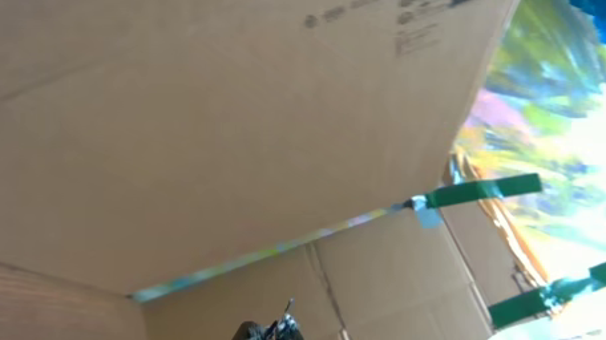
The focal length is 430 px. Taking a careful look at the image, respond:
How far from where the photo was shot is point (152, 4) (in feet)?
1.116

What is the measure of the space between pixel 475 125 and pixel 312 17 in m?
0.803

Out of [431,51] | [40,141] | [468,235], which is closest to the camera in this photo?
[40,141]

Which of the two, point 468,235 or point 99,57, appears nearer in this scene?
point 99,57

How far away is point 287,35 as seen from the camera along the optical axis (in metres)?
0.428

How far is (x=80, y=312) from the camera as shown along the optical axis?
0.749 meters

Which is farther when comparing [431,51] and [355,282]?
[355,282]

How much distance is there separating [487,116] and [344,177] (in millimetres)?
537

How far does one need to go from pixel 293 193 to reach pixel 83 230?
338 millimetres

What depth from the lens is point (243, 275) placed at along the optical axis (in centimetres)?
102.6

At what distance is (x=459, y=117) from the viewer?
0.709 metres

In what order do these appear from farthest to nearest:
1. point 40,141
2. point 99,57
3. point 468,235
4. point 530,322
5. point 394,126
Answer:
point 468,235, point 530,322, point 394,126, point 40,141, point 99,57

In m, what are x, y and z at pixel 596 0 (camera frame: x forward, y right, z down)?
(1.206, 0.771, -0.445)

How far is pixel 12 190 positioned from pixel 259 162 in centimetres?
30.9

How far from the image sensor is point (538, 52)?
1.164 meters

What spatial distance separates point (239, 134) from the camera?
1.775 feet

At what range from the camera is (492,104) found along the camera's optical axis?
112.2cm

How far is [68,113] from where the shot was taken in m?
0.403

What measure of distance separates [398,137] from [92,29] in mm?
480

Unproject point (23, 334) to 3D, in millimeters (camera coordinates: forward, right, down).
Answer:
(588, -407, 239)

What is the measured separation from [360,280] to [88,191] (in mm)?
653

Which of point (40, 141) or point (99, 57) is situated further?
point (40, 141)

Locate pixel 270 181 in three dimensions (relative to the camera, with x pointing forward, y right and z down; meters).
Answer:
(0.682, -0.052, 0.018)
